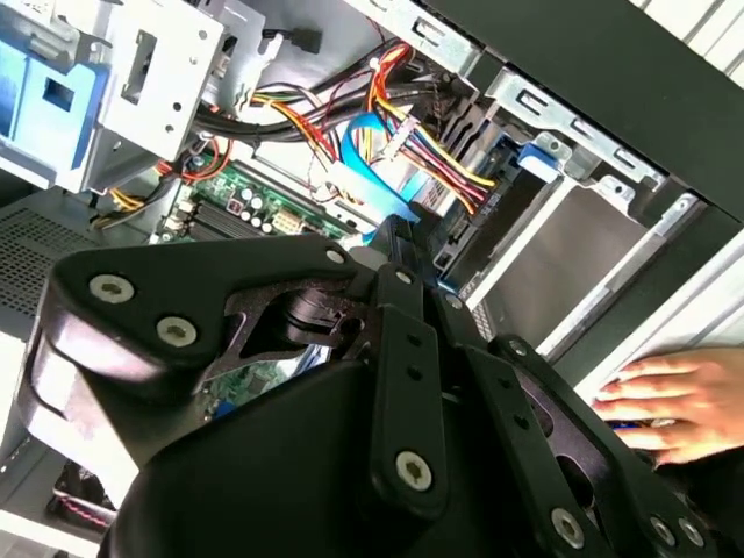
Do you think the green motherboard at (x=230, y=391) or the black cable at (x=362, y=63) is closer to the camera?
the black cable
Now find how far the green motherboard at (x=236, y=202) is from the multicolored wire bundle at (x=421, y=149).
around 20.4 centimetres
